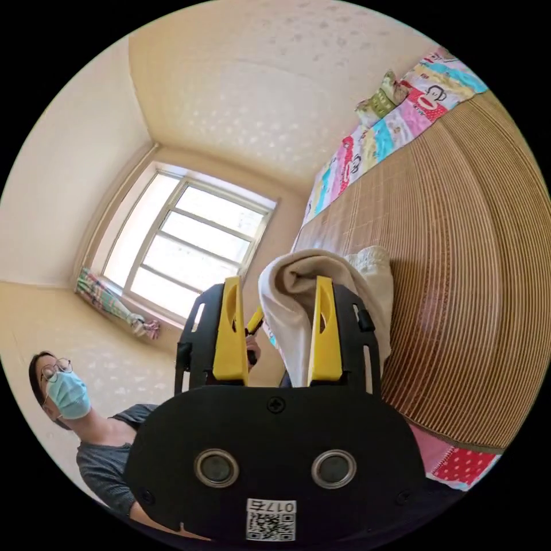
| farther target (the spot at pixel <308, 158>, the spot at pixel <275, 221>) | The spot at pixel <275, 221>. |
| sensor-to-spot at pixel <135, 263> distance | 1.65 metres. |
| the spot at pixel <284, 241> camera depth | 1.86 metres. |
